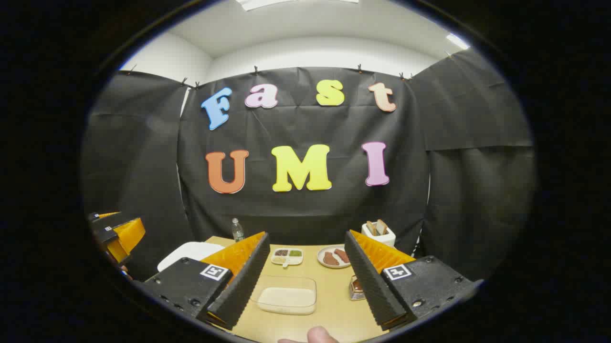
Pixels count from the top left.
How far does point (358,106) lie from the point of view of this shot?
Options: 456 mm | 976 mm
976 mm
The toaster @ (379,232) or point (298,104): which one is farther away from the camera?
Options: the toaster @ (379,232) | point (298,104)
point (298,104)
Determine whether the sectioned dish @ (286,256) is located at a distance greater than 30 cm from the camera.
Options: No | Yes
Yes
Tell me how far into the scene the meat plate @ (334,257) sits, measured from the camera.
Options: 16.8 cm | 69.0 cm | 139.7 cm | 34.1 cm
69.0 cm
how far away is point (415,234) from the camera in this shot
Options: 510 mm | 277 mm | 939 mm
939 mm
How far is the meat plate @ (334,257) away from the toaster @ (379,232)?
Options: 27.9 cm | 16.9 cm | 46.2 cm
27.9 cm
